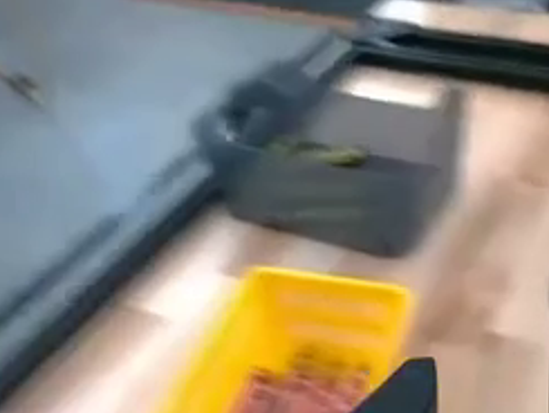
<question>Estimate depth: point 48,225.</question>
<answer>221.1 cm</answer>
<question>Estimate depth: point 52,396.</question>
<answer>51.7 cm</answer>
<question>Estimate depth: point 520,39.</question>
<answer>79.0 cm</answer>
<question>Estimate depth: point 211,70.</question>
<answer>281.4 cm</answer>
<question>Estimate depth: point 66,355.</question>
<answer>54.5 cm</answer>
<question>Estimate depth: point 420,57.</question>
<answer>77.8 cm</answer>
